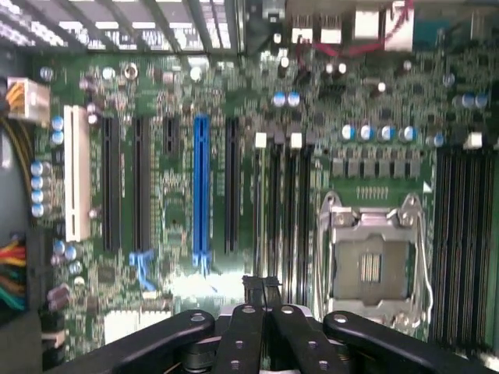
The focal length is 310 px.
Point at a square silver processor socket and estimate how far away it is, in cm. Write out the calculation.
Location: (370, 264)
Endpoints: (314, 260), (426, 264)
Span in pixels = sqrt((426 - 314)**2 + (264 - 260)**2) = 112 px
Real span ~ 7.7 cm
Depth = focal length * real span / span in pixels = 310 * 7.7 / 112 = 21.3 cm
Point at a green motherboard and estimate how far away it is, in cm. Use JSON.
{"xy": [179, 195], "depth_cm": 21.0}
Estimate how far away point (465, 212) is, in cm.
20.9
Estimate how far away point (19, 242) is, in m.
0.187
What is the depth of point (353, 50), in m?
0.197
